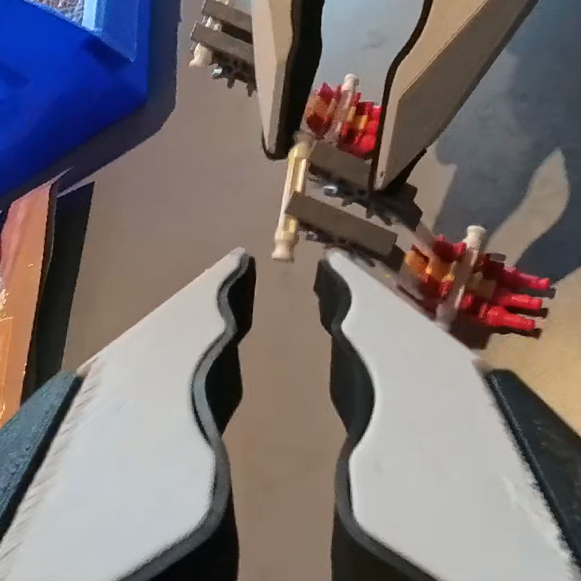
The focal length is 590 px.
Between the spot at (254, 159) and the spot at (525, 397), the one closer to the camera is the spot at (525, 397).
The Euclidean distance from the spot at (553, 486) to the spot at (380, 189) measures 8.9 cm.
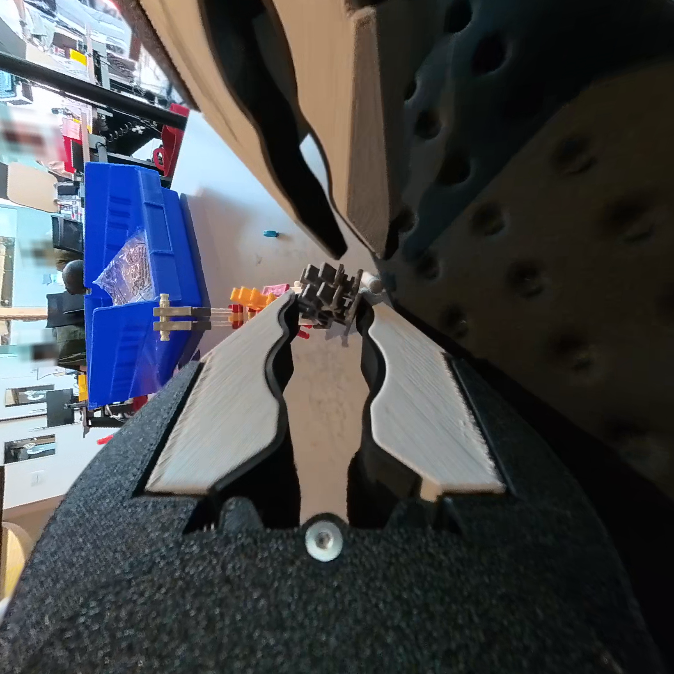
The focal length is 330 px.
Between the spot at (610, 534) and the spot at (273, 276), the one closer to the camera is the spot at (610, 534).
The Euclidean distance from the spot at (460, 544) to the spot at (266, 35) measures 13.3 cm.
